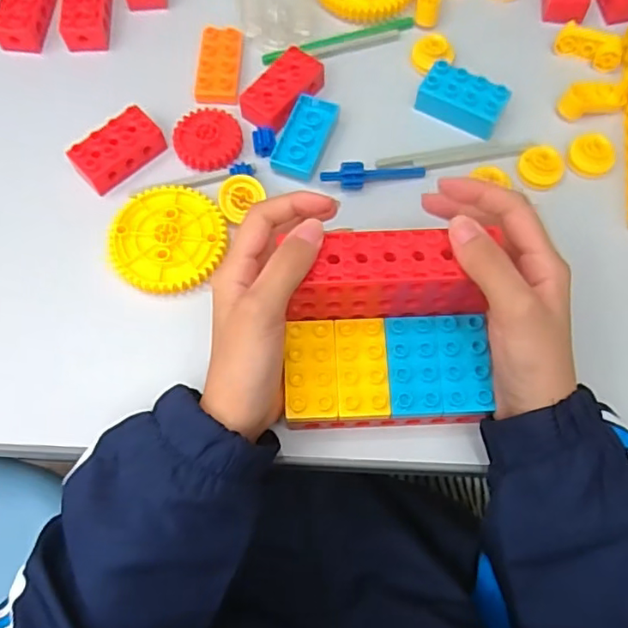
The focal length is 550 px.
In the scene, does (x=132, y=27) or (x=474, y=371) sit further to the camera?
(x=132, y=27)

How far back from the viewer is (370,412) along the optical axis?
1.072 ft

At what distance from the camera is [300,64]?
17.76 inches

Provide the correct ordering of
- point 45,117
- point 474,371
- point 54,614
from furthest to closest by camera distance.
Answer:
point 45,117
point 474,371
point 54,614

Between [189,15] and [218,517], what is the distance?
1.366ft

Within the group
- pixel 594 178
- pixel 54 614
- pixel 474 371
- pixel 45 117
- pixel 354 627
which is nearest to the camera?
pixel 54 614

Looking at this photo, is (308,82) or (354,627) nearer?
(354,627)

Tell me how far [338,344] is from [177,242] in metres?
0.138

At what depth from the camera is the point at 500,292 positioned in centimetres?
28.8

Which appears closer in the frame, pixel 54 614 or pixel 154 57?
pixel 54 614

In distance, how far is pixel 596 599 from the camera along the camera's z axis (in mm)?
272

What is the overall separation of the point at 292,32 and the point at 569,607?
453mm

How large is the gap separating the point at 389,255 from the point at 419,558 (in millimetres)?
247

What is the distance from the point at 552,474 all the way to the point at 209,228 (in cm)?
27.1

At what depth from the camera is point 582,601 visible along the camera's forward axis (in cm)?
27.5

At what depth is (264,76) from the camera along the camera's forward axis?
0.445 meters

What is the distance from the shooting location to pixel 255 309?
28.6 centimetres

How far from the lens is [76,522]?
299 mm

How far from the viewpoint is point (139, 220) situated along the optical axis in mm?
406

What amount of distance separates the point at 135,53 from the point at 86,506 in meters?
0.380

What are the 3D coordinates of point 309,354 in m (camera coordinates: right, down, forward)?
(-0.003, 0.027, 0.342)

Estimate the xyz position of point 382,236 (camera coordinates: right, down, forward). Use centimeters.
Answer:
(3.8, -4.0, 31.7)

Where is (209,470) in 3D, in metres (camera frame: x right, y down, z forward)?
(-0.054, 0.083, 0.281)
